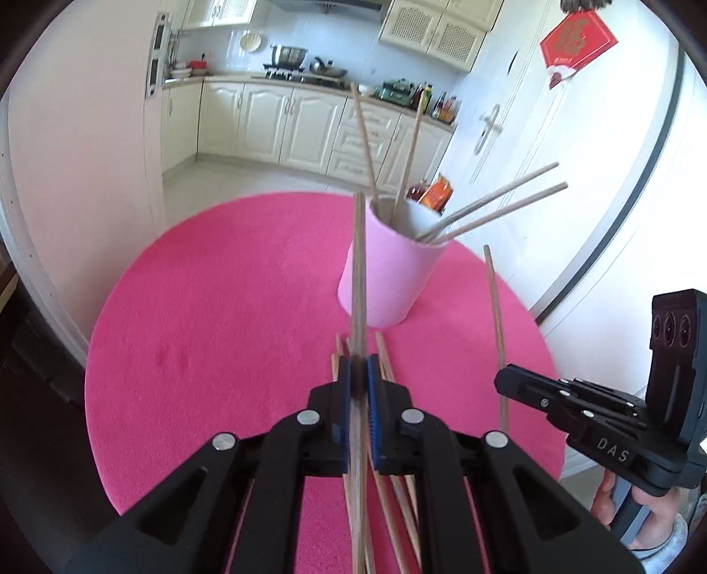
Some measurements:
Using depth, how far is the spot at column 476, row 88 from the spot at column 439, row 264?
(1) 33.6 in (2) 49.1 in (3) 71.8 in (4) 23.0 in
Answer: (3)
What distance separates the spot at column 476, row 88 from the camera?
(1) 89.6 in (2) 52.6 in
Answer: (2)
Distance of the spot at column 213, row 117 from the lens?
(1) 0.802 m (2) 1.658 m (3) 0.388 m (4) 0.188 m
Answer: (2)
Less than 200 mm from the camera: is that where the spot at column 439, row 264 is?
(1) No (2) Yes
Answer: (1)
